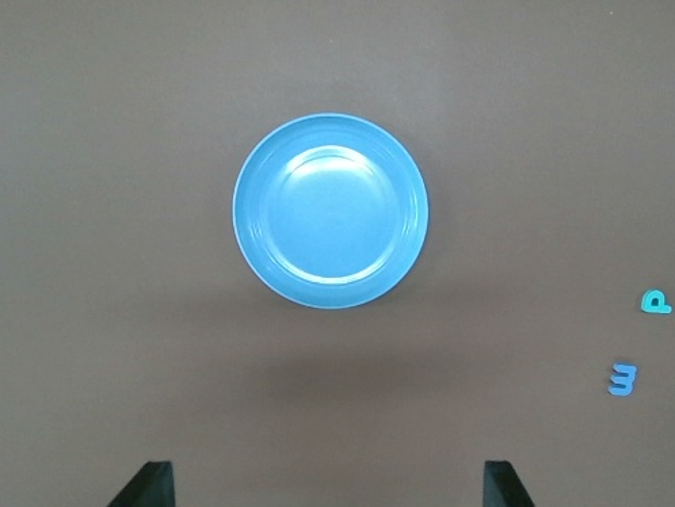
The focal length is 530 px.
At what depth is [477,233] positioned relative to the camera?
0.558m

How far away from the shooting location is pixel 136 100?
547 millimetres

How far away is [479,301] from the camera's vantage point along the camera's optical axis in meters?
0.568

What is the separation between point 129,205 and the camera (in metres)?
0.561

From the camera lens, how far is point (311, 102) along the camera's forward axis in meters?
0.544

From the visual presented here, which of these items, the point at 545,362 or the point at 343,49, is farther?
the point at 545,362

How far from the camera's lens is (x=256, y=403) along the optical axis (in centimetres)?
58.8

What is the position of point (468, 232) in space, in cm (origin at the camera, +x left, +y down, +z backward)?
(-14.0, -2.2, -55.8)

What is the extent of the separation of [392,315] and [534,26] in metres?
0.331

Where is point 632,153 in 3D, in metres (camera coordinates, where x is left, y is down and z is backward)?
(-0.313, -0.106, -0.544)

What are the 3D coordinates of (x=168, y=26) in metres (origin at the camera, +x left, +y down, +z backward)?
(0.167, -0.225, -0.537)

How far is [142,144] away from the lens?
0.552 meters

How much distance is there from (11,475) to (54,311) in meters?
0.204

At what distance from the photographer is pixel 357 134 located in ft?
1.768

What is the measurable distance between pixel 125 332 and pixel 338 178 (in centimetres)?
28.6

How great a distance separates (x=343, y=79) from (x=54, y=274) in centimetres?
36.8

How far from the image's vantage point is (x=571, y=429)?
1.925 feet

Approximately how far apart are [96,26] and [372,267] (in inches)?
14.38

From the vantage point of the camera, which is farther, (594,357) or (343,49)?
(594,357)

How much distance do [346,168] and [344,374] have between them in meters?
0.225
